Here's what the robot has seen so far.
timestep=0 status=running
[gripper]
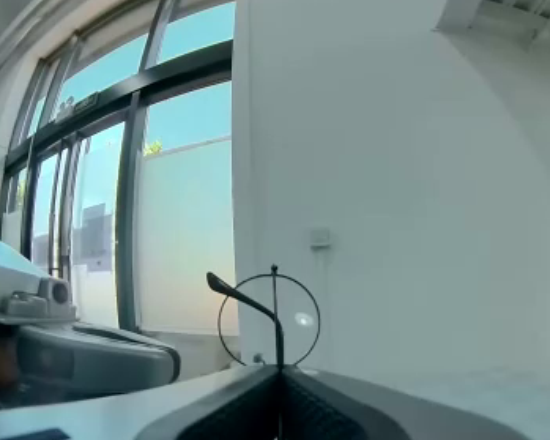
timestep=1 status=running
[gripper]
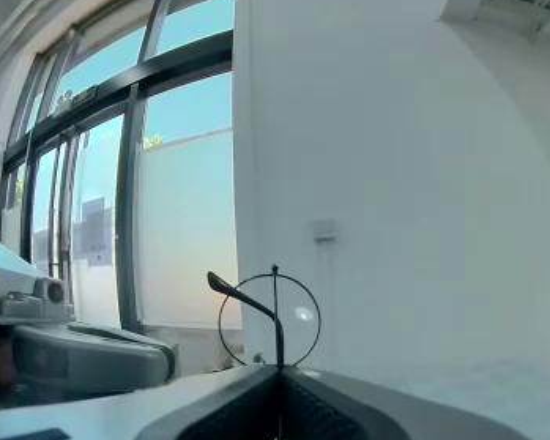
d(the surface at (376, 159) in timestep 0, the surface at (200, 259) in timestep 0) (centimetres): 112.0
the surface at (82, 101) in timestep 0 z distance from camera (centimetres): 186.1
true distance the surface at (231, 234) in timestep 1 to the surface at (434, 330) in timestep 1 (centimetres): 114.3
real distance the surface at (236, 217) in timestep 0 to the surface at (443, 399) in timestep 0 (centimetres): 98.5
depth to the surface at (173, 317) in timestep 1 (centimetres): 143.6
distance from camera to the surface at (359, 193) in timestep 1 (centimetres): 93.3
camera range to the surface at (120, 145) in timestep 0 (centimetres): 175.7
